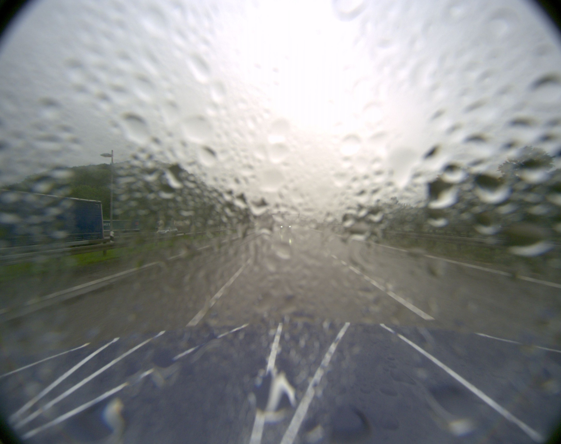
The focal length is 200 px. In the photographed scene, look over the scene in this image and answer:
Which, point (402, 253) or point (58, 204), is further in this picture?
point (58, 204)

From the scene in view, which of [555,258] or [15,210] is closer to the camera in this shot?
[555,258]

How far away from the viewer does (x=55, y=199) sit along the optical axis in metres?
13.2

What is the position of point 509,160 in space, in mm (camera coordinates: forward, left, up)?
(26399, -30541, 8481)

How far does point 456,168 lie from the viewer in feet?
116

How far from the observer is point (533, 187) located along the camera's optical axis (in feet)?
82.5

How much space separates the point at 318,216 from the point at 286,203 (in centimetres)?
53

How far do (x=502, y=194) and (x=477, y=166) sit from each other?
22.6ft

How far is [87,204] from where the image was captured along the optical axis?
1533cm

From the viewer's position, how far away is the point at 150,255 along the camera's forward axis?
10.7 m

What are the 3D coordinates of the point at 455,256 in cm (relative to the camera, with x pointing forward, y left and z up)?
(799, -704, -132)

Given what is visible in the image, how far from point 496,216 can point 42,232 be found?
47996 millimetres

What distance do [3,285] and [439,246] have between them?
16.7 meters

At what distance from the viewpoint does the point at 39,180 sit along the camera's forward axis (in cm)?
7536

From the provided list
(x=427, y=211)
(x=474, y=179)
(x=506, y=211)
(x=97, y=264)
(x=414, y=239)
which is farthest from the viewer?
(x=427, y=211)

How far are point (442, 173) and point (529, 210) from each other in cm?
1444

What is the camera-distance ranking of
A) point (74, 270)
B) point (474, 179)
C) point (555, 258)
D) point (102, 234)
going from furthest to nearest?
point (474, 179) → point (102, 234) → point (74, 270) → point (555, 258)

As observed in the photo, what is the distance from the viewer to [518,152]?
83.9ft

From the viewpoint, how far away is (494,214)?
1117 inches

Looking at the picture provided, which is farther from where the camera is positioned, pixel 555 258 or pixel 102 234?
pixel 102 234

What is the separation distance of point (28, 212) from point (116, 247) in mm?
7094

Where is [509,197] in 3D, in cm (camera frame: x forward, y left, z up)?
(2600, -3009, 347)

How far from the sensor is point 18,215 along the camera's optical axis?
1128 centimetres
